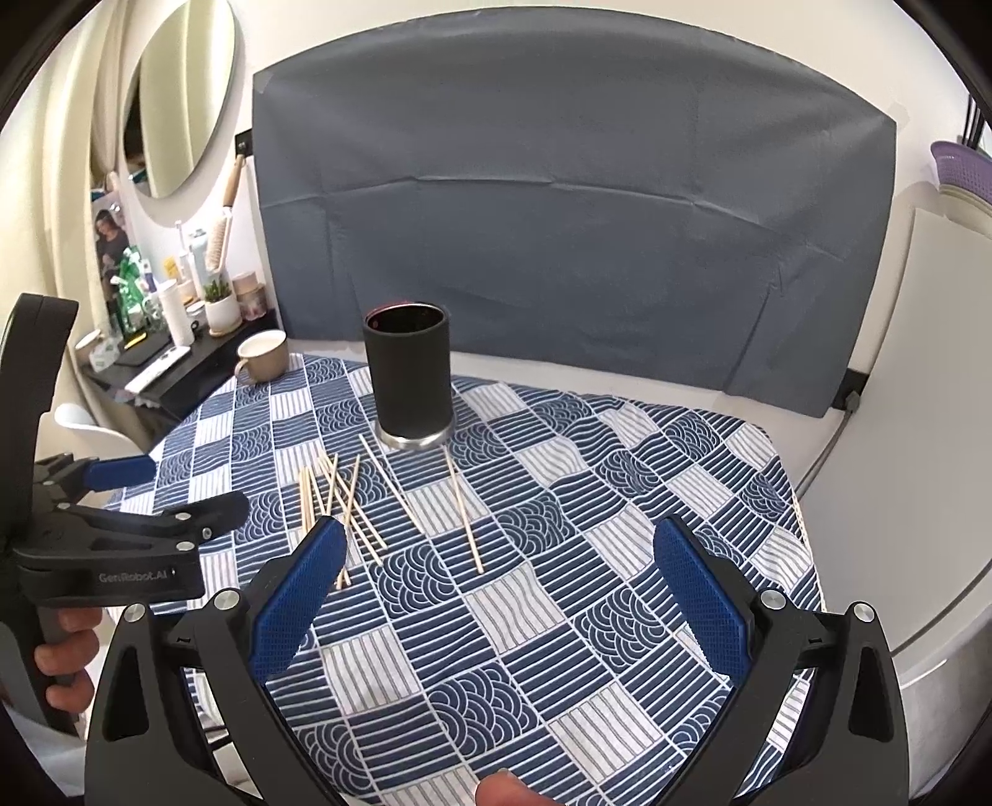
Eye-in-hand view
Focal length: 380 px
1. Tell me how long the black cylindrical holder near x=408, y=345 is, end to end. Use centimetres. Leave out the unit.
19.6
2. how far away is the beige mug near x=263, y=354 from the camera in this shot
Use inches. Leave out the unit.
22.7
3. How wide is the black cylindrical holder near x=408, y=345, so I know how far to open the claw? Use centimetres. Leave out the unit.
9.8
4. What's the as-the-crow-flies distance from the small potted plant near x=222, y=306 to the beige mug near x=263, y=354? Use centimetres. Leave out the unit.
20.0
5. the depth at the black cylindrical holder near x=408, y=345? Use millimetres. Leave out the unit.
416
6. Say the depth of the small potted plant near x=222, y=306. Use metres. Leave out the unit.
0.619
